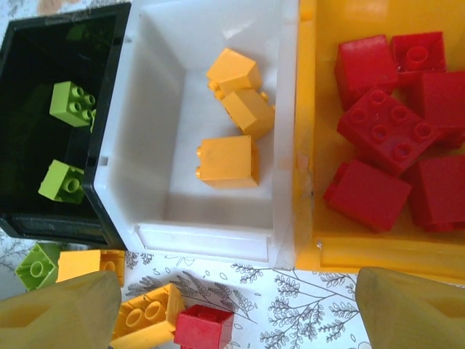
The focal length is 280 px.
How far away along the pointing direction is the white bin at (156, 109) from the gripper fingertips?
About 156 mm.
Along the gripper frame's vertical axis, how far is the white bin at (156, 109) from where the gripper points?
Moving 23 mm up aligns it.
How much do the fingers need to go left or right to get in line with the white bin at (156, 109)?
62 mm to the left, more or less.
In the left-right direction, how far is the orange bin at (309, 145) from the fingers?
Looks like 37 mm to the right.
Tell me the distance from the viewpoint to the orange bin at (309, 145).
Roughly 145 mm from the viewpoint.
